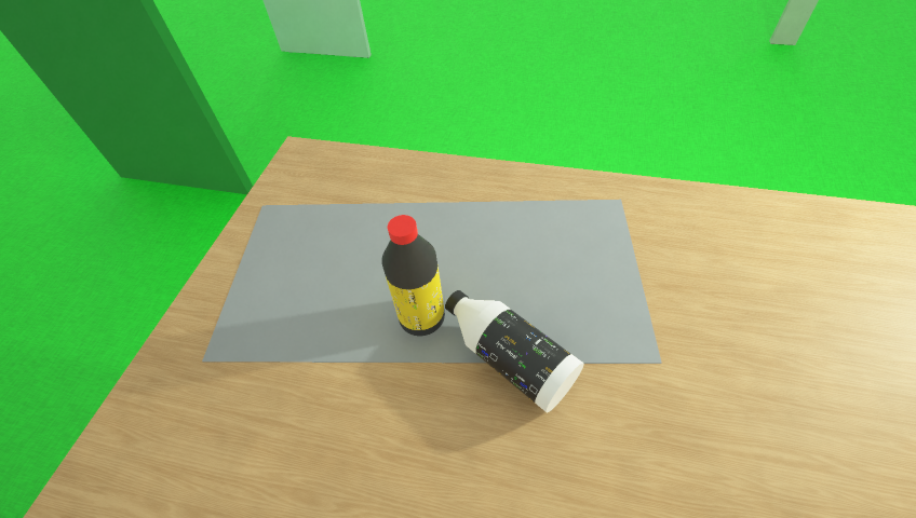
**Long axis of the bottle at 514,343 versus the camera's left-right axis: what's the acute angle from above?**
44 degrees

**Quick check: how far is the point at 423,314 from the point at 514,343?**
12 centimetres

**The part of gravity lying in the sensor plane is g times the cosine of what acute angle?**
52 degrees

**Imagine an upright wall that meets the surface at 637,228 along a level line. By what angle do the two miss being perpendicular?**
0 degrees

